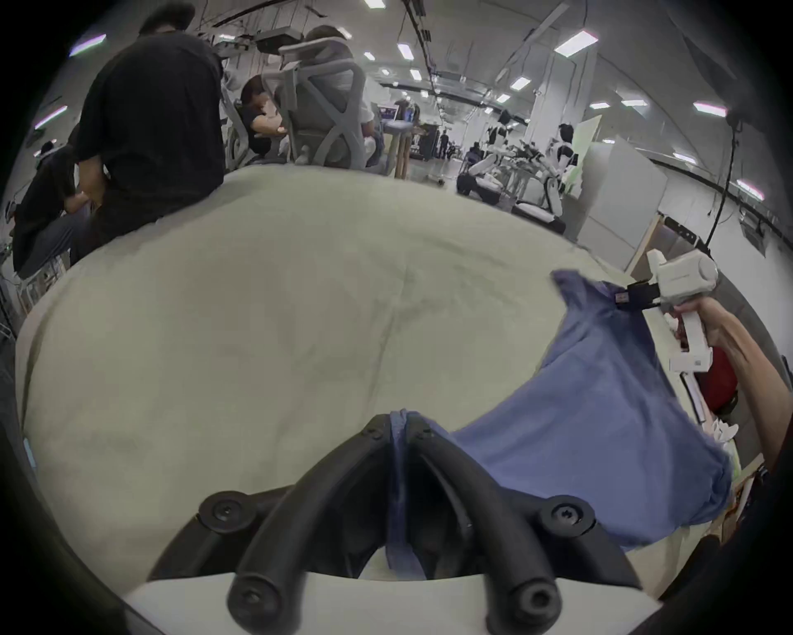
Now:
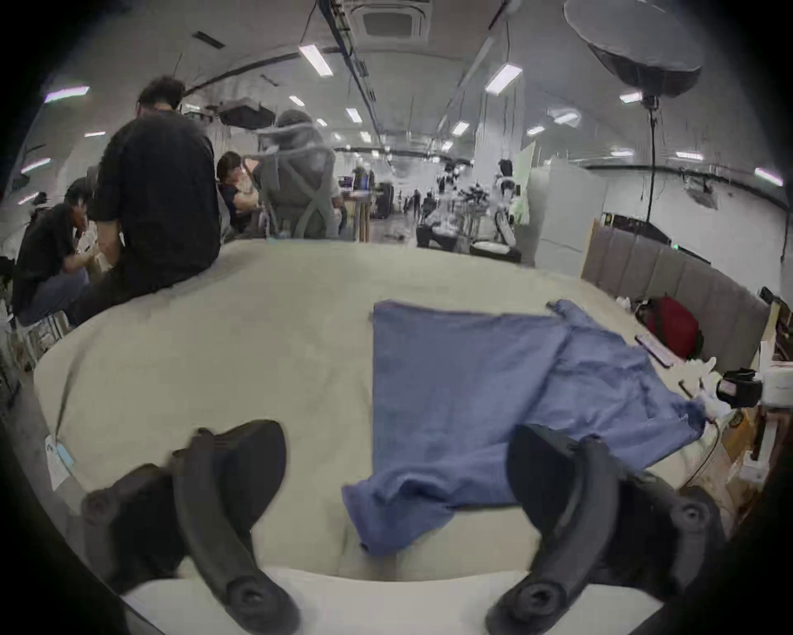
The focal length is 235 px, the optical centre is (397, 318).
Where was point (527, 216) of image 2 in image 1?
[578, 189]
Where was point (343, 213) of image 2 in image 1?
[378, 144]
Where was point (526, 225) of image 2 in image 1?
[576, 199]
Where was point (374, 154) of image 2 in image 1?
[423, 94]
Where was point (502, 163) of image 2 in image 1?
[563, 127]
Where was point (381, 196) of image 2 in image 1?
[424, 136]
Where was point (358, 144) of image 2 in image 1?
[407, 82]
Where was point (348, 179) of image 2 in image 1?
[391, 111]
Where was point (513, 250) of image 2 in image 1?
[558, 220]
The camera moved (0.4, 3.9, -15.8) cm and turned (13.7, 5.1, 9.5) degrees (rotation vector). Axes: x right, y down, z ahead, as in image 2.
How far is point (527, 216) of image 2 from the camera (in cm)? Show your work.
In image 1: (578, 189)
Lens distortion: too large to triangulate
Depth by eye ≈ 308.8 cm
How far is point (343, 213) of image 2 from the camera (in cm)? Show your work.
In image 1: (378, 144)
Lens distortion: too large to triangulate
Depth by eye ≈ 121.8 cm
